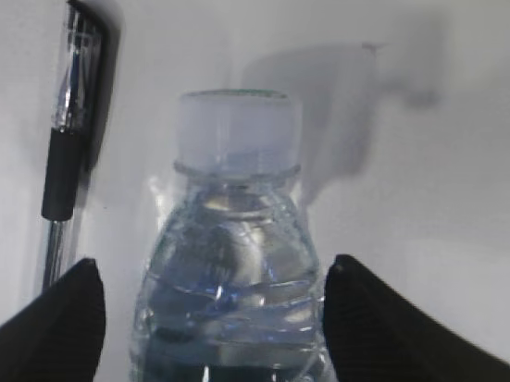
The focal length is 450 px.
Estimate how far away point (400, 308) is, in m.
0.089
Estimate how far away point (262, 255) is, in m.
0.148
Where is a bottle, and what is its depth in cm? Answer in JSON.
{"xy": [227, 338], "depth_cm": 14.3}
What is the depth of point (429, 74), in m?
0.138
